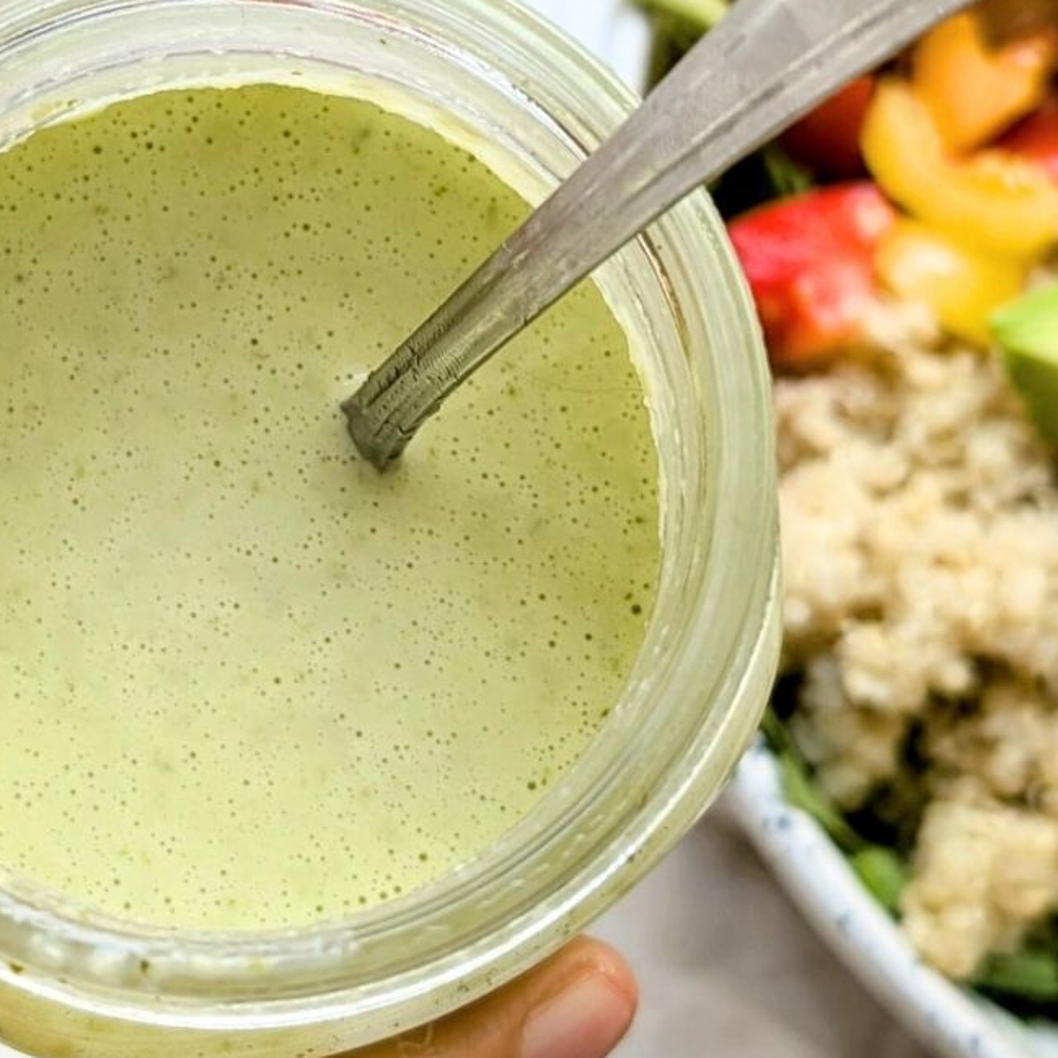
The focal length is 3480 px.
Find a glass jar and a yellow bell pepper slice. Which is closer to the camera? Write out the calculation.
Glass jar: pixel (52, 77), depth ≈ 29.5 cm
Yellow bell pepper slice: pixel (956, 181), depth ≈ 34.4 cm
Depths: 29.5 < 34.4
Closer to the camera: glass jar
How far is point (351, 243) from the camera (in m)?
0.29
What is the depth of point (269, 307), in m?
0.29
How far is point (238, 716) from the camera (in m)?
0.28
